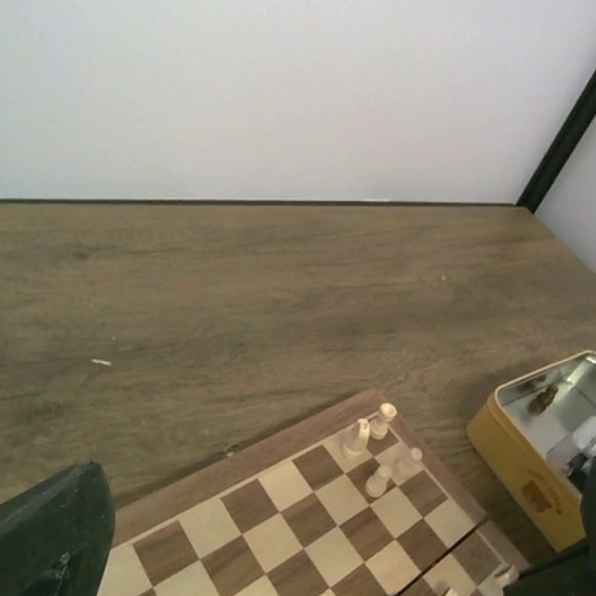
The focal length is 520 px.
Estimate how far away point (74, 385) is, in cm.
41.4
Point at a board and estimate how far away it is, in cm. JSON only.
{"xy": [275, 531], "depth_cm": 35.0}
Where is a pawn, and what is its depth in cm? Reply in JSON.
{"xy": [376, 485], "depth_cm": 38.6}
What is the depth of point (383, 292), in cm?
62.5
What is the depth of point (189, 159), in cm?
64.1
